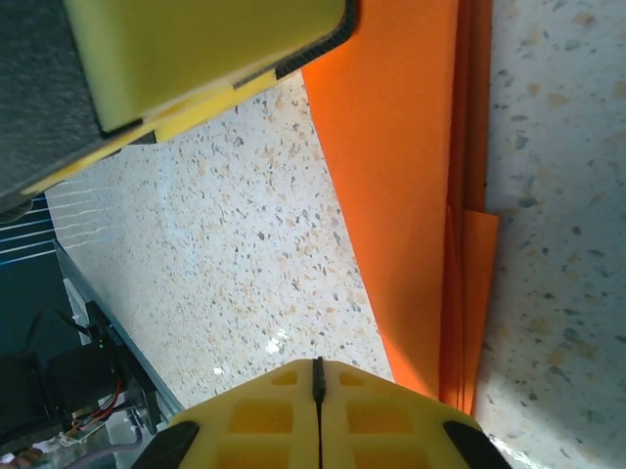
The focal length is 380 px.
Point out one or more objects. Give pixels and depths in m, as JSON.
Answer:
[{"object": "sheet", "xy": [401, 147], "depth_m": 0.089}]

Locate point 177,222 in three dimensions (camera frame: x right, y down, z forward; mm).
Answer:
(-75, -9, 210)

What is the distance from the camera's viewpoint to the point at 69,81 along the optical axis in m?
0.043

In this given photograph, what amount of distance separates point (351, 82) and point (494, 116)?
36 mm

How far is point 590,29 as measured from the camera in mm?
61

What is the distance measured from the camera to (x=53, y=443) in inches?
15.16

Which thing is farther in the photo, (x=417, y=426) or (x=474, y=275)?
(x=474, y=275)

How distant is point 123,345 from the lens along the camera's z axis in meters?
0.413

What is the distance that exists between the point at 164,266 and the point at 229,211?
4.20 inches

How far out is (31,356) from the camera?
1.249ft

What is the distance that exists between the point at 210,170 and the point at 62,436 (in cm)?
38.7

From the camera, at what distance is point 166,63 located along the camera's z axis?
0.044m

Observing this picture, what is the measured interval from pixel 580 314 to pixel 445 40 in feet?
0.194

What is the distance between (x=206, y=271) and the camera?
0.198m

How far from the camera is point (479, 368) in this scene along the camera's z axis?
9.3cm

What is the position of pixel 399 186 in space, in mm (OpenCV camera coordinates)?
(20, -13, 92)

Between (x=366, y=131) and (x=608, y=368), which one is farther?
(x=366, y=131)

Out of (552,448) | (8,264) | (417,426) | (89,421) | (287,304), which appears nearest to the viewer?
(417,426)
